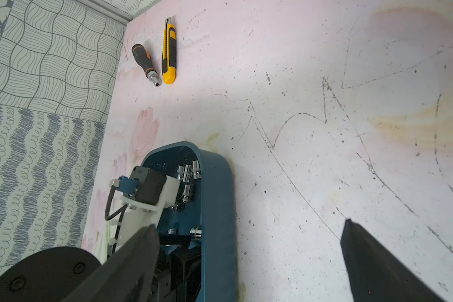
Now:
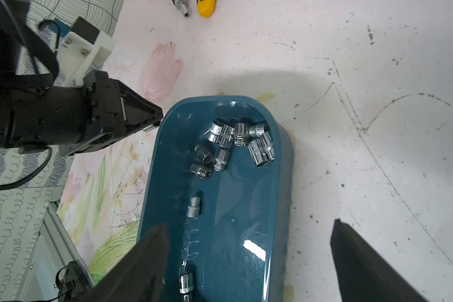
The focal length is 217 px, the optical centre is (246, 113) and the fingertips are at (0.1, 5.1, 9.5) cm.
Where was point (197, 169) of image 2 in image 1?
[171, 204]
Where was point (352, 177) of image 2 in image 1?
[270, 184]
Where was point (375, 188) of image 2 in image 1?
[283, 188]
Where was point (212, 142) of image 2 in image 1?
[179, 180]
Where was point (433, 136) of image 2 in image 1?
[310, 141]
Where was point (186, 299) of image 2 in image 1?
out of view
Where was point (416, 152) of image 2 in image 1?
[302, 155]
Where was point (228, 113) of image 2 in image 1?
[189, 154]
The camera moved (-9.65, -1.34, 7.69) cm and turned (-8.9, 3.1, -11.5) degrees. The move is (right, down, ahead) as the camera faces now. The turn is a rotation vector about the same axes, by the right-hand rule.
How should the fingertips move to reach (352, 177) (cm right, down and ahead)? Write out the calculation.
Same point in image 1: (270, 184)
Lens distortion: small
With the camera's turn undone = (270, 184) rotated by (8.9, -3.1, 11.5) degrees = (247, 150)
Disparity in x = 247 − 352 = -105 px
Pixels from centre = 247 − 246 = 1 px
Depth = (focal length × move right − pixels from centre × move ahead) ÷ disparity = (217 × (-9.65) − 1 × 7.69) ÷ (-105) = (-2094.05 − 7.69) ÷ (-105) = -2101.74 ÷ (-105) = 20.0 cm
Right of the camera ≈ 9.8 cm
Down from the camera ≈ 5.5 cm
From the fingertips = (right, down, depth) − fingertips = (9.8, 5.5, 20.0) − (0.1, 5.1, 9.5) = (9.7, 0.4, 10.5) cm
Between the fingers? no
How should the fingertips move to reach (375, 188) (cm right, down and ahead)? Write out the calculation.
Same point in image 1: (283, 188)
Lens distortion: small
With the camera's turn undone = (283, 188) rotated by (8.9, -3.1, 11.5) degrees = (258, 156)
Disparity in x = 258 − 375 = -117 px
Pixels from centre = 258 − 246 = 12 px
Depth = (focal length × move right − pixels from centre × move ahead) ÷ disparity = (217 × (-9.65) − 12 × 7.69) ÷ (-117) = (-2094.05 − 92.28) ÷ (-117) = -2186.33 ÷ (-117) = 18.7 cm
Right of the camera ≈ 11.1 cm
Down from the camera ≈ 6.0 cm
From the fingertips = (right, down, depth) − fingertips = (11.1, 6.0, 18.7) − (0.1, 5.1, 9.5) = (11.0, 0.9, 9.2) cm
Between the fingers? no
